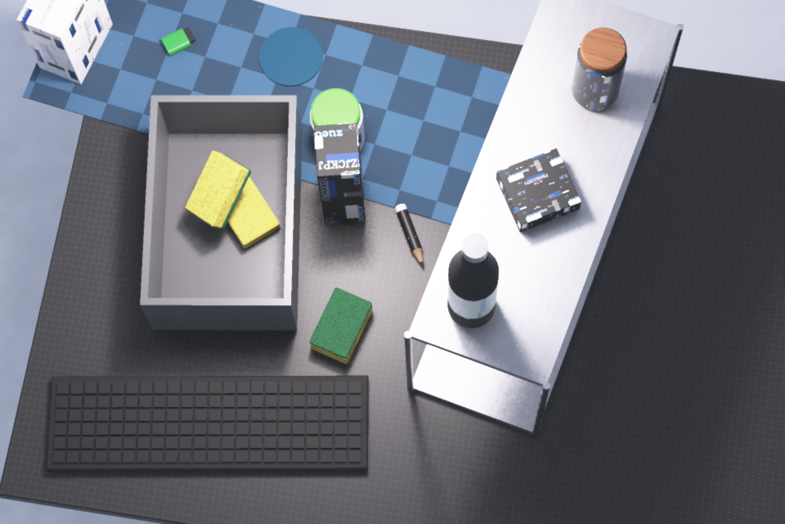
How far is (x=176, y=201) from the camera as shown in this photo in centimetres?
268.3

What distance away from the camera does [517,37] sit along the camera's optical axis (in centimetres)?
340.9

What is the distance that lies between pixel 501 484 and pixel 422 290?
0.293 metres

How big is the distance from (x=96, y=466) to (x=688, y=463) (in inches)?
31.36

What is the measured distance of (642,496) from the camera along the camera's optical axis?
8.350 ft

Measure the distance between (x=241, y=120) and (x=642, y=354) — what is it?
2.118 feet

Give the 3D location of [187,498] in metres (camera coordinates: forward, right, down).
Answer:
(2.558, -0.276, 0.318)

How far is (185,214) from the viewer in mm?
2677

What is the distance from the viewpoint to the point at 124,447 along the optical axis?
2.564m

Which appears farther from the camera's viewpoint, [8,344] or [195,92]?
[8,344]

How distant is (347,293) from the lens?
8.550 feet

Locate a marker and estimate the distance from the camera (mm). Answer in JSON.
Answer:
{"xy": [410, 232], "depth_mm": 2648}

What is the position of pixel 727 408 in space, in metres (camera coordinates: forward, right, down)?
(2.580, 0.455, 0.198)

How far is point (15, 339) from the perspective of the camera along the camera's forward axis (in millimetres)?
3255

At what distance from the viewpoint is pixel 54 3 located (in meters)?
2.605

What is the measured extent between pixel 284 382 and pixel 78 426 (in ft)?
0.934

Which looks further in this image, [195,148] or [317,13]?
[317,13]

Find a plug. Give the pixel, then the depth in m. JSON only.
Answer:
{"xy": [177, 41], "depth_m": 2.747}

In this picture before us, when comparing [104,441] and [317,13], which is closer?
[104,441]
